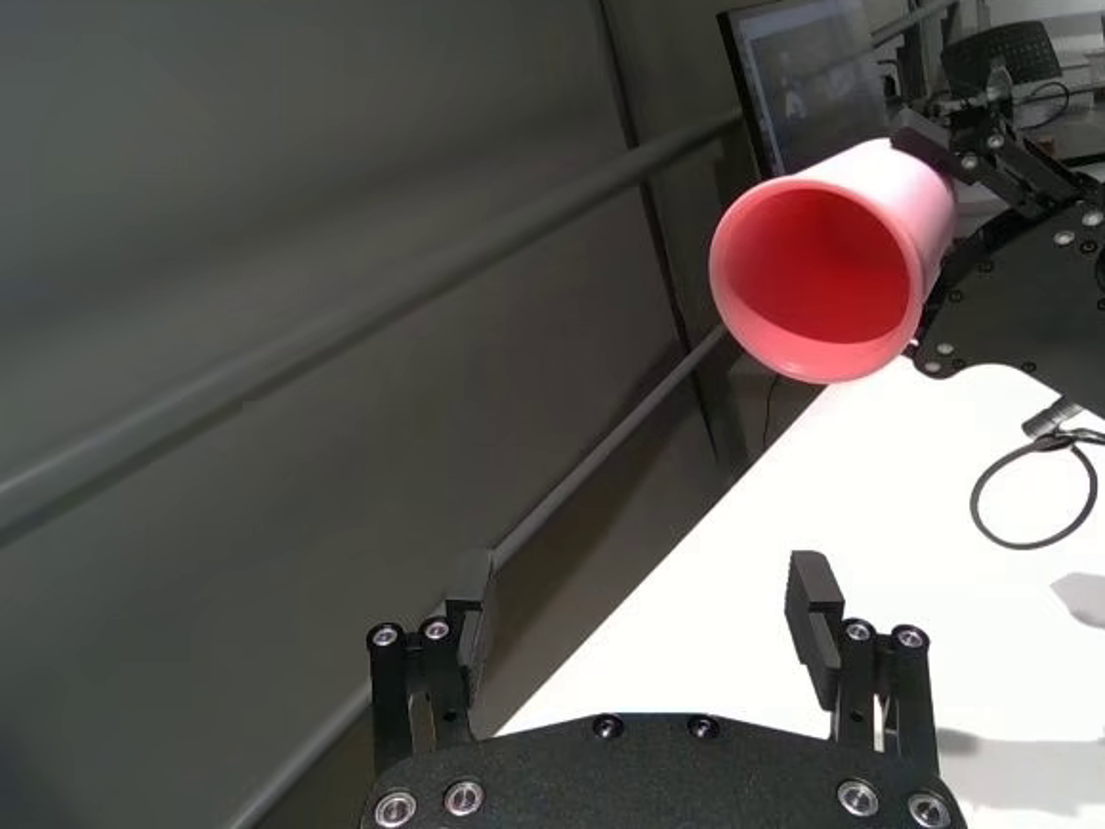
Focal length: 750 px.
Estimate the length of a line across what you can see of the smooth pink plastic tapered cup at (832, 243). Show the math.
True size: about 6.6 cm
Opposite edges: (803, 170), (881, 367)
Size in the image = sqrt((881 - 803)^2 + (367 - 170)^2) = 212 px
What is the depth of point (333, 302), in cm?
93.0
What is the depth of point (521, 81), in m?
1.195
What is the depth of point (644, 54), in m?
1.476
